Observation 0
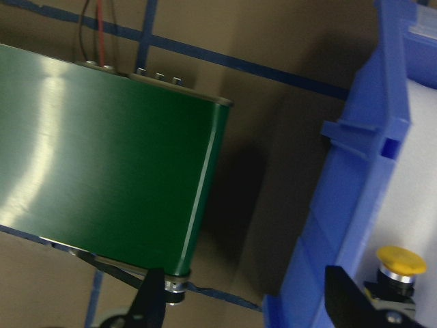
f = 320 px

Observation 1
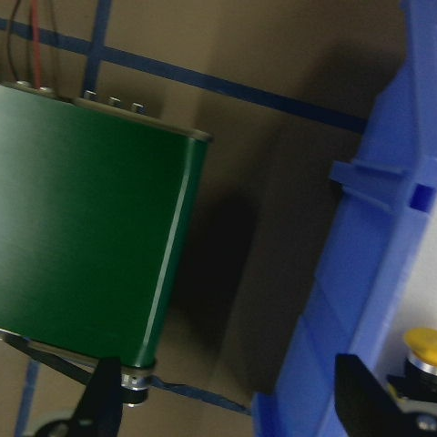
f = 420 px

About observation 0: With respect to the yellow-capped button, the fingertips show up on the left side of the frame.
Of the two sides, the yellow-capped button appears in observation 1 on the right.
